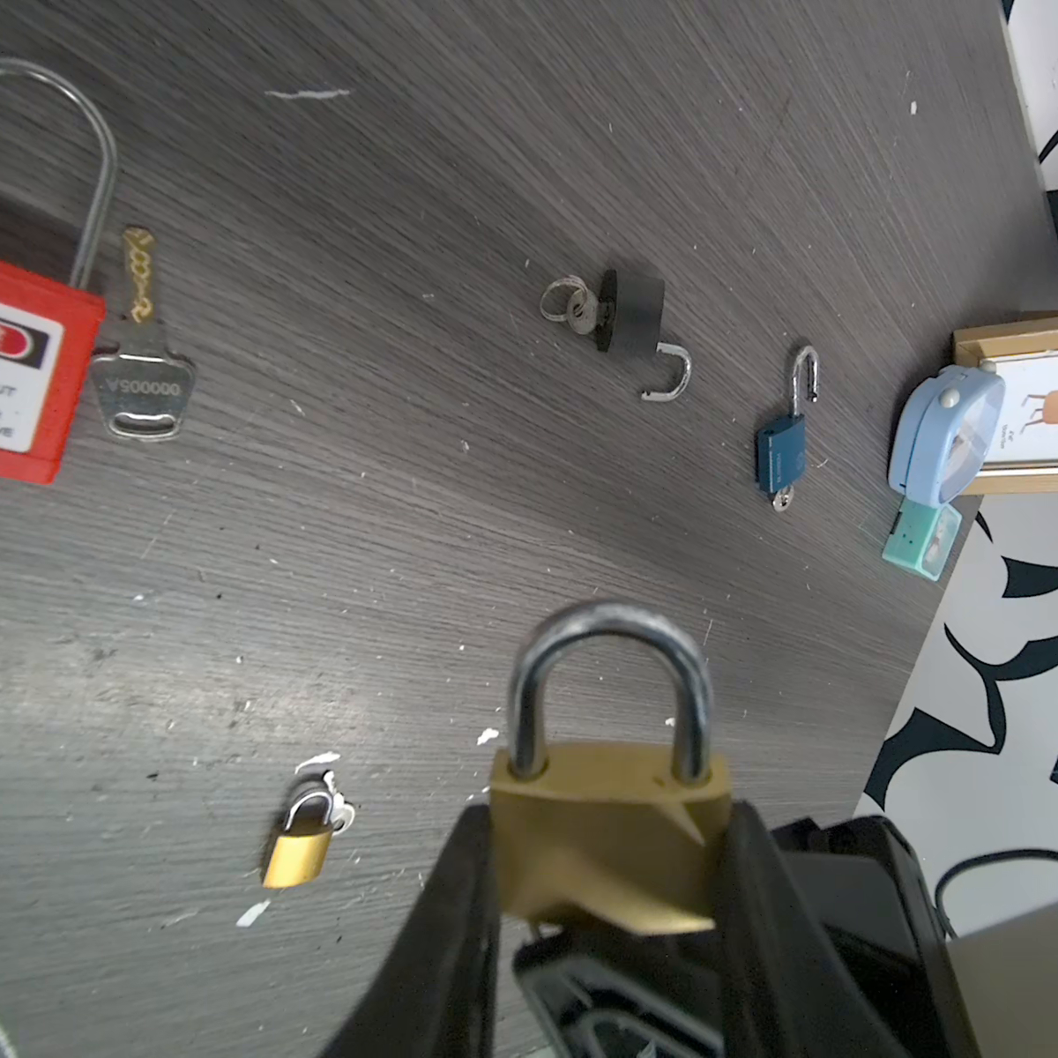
Prompt: If I tell a helper to swap the blue padlock at (784, 435) with the silver key at (143, 380), in which direction would they carry the blue padlock at (784, 435) across the image, left or right?
Response: left

Prompt: Approaching the brass padlock at (607, 813) to sweep it apart from the silver key at (143, 380): come at it from the right or left, in camera terms?
Response: left

Prompt: Between the blue padlock at (784, 435) and the brass padlock at (607, 813), which has the larger pixel column number, counting from the image's left edge: the brass padlock at (607, 813) or the blue padlock at (784, 435)?
Response: the blue padlock

Prompt: If the gripper always grabs whichever remaining object is closest to the camera, would it grab the brass padlock at (607, 813) later than the silver key at (143, 380)?
Response: no

